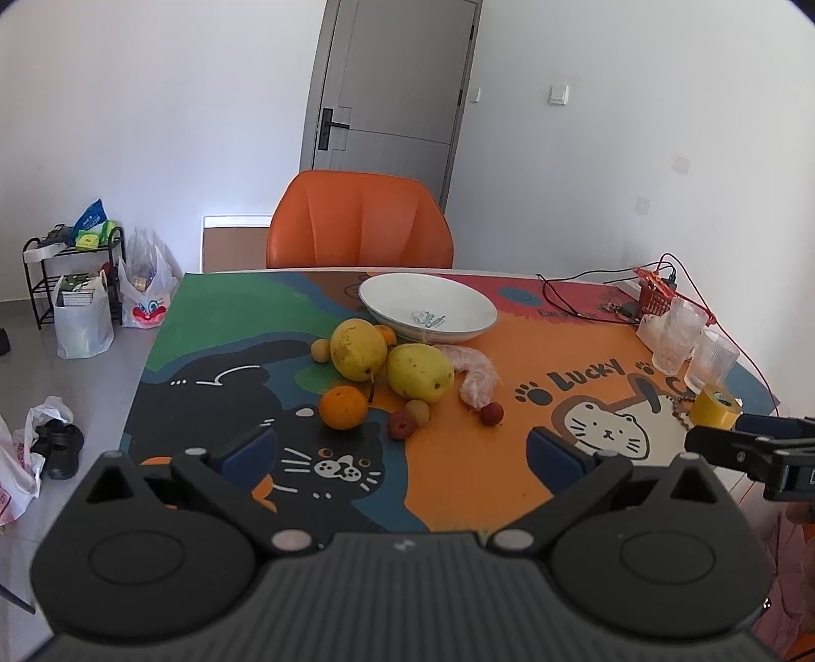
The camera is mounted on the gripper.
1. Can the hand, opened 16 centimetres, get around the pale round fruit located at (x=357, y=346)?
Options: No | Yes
Yes
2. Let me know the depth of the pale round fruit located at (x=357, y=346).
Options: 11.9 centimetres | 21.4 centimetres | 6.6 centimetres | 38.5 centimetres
38.5 centimetres
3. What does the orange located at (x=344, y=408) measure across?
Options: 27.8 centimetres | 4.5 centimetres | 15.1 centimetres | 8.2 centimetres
4.5 centimetres
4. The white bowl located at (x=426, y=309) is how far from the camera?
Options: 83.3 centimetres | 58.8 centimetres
58.8 centimetres
